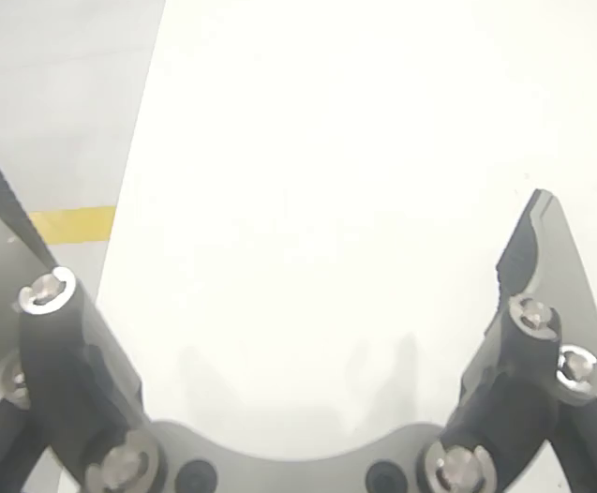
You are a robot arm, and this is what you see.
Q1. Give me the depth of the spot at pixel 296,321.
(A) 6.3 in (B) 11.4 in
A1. (B) 11.4 in

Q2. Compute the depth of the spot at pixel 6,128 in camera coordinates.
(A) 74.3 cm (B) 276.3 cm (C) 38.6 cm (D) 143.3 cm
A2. (D) 143.3 cm

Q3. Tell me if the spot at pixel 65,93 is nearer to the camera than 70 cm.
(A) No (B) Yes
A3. (A) No

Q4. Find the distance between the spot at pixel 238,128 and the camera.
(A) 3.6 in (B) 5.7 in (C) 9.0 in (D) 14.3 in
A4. (D) 14.3 in

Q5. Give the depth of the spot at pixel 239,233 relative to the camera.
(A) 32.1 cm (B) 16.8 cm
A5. (A) 32.1 cm

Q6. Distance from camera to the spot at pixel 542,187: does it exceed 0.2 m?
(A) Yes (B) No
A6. (A) Yes

